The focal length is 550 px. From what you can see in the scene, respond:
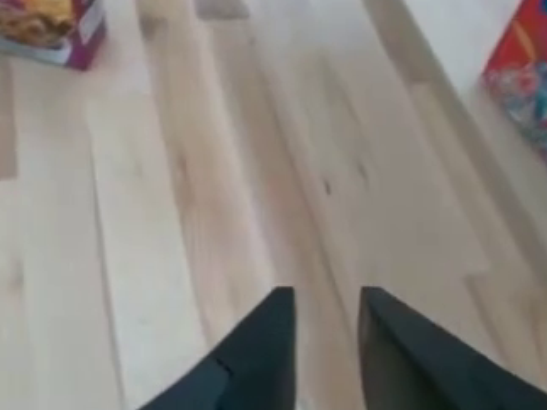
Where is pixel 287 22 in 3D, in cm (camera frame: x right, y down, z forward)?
(1.0, -13.8, 42.3)

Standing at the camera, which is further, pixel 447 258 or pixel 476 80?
pixel 447 258

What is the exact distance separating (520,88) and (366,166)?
17.6cm

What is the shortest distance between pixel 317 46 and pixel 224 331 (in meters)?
0.23

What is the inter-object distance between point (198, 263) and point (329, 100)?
15.2 cm

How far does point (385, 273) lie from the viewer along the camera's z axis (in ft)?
1.05

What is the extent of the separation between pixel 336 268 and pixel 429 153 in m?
0.11

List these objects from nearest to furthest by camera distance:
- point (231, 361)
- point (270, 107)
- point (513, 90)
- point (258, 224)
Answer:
point (231, 361) < point (513, 90) < point (258, 224) < point (270, 107)

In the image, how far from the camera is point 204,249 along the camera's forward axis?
0.32 m

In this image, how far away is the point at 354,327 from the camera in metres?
0.30

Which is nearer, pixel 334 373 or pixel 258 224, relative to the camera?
pixel 334 373

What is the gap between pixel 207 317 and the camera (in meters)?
0.30

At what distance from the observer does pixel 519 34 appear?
17.9cm

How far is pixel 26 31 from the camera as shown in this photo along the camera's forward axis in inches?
13.88

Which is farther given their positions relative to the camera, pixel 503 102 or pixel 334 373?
pixel 334 373

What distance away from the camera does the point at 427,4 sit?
0.22m

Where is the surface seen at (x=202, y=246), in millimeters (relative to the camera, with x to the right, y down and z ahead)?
(-41, 24, 318)

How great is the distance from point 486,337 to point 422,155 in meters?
0.13

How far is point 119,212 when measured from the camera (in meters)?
0.32

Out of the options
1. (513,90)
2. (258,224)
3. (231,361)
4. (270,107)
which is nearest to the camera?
(231,361)

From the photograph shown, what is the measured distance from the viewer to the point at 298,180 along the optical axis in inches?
13.72

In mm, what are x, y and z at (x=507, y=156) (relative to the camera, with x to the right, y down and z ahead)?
(78, -16, 184)
